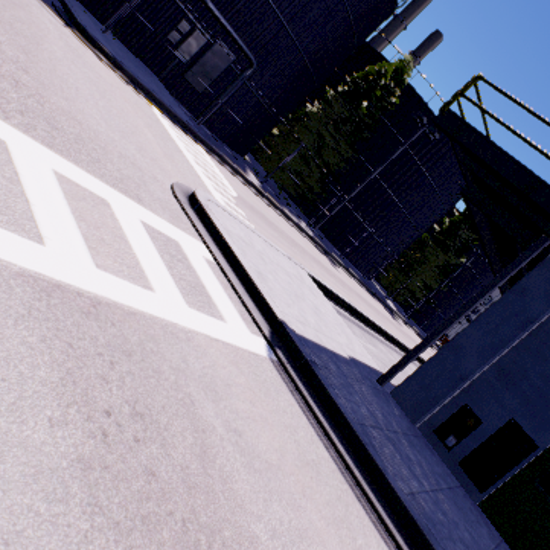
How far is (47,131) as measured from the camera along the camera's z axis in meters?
7.37

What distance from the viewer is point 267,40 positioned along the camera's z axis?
77.3 ft

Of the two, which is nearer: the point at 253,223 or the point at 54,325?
the point at 54,325

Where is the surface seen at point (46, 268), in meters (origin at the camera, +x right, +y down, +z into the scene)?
(-1.97, -0.04, 4.65)

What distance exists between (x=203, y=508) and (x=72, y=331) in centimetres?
176

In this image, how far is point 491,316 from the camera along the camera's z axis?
10.5 m

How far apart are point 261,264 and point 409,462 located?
4.99 metres

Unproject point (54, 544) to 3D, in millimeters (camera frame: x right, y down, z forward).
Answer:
(-1123, 1406, 2675)

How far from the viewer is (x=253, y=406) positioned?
572 centimetres

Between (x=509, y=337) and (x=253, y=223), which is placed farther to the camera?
(x=253, y=223)

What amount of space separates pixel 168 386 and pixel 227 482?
1.04 meters

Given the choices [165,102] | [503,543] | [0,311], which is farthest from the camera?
[165,102]

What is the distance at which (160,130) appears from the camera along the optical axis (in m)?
14.9

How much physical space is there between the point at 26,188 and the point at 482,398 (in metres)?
9.25

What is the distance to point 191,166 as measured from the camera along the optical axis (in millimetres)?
14364

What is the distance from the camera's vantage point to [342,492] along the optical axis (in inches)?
227

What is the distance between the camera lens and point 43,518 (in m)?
2.75

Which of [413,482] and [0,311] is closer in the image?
[0,311]

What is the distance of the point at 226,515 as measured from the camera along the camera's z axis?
3.85 metres

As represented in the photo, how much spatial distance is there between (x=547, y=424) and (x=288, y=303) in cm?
593

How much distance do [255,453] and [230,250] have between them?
5.10 m

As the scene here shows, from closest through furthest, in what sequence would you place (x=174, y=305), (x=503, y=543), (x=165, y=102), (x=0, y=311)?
1. (x=0, y=311)
2. (x=174, y=305)
3. (x=503, y=543)
4. (x=165, y=102)

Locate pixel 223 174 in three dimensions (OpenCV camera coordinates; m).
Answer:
(-1.76, -3.66, 18.56)
